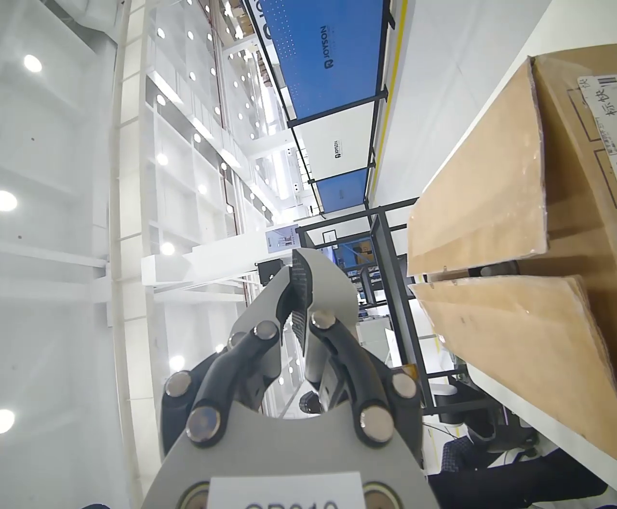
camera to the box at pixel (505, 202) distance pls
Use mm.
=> 153 millimetres
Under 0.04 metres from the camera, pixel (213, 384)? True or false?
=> false
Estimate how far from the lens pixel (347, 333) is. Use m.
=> 0.081 metres
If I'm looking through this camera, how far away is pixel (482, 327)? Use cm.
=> 23.4 centimetres
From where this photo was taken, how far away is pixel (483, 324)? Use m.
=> 0.230 metres
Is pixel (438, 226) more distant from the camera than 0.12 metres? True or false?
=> true
